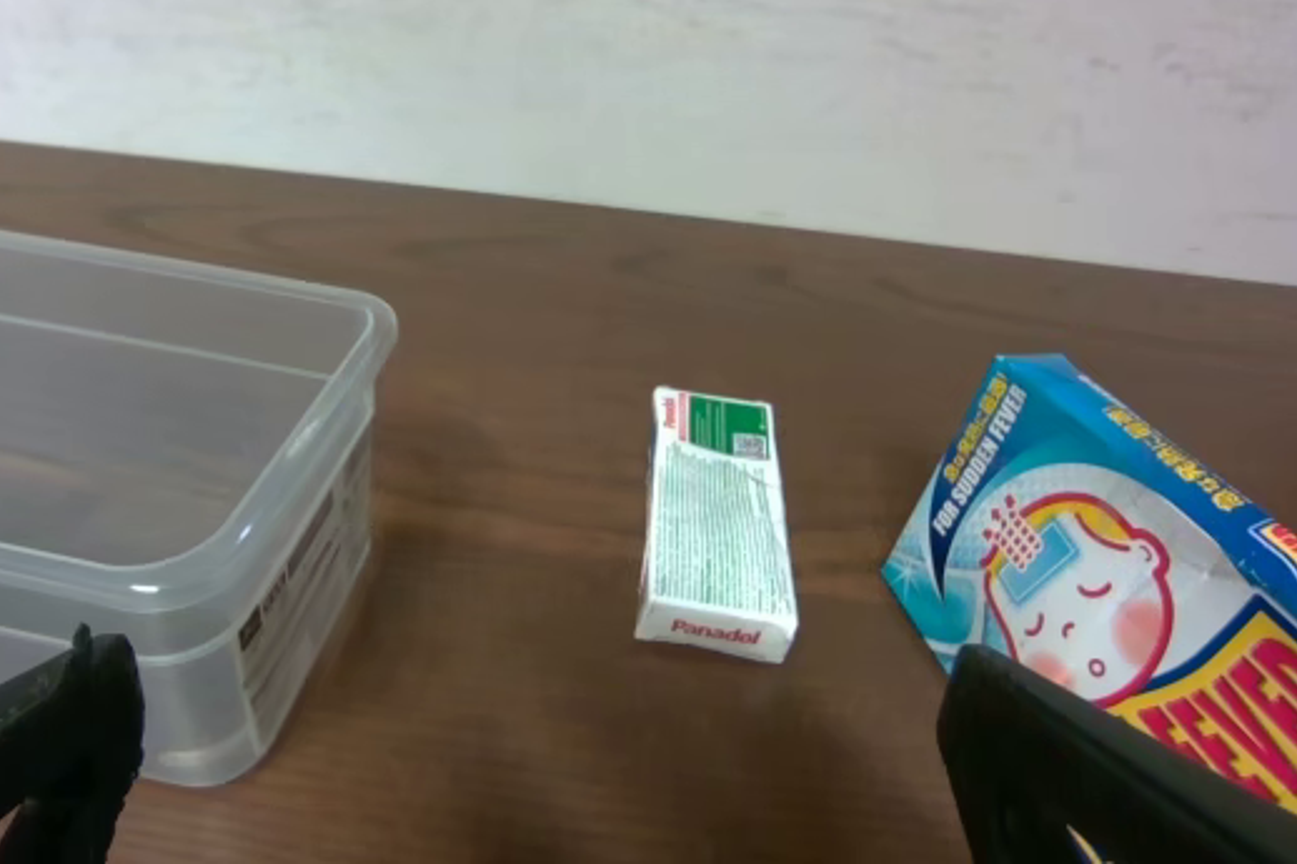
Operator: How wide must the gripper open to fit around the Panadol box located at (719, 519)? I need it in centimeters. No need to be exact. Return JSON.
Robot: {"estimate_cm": 5}
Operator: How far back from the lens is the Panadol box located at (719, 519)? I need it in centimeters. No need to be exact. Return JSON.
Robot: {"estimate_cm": 29}
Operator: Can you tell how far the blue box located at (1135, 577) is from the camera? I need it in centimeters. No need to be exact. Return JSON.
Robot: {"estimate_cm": 21}
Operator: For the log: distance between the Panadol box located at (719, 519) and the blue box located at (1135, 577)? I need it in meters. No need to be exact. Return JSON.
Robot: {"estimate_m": 0.12}
